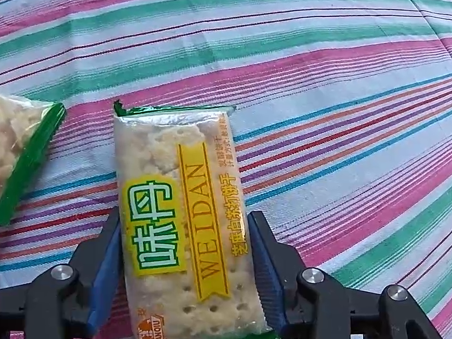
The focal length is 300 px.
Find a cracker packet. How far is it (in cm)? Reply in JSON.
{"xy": [191, 292], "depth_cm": 9.3}
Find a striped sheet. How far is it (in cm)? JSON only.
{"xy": [390, 142], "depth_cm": 14.6}
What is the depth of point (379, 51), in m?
0.18
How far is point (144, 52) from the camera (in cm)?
15.7
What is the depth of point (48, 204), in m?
0.12
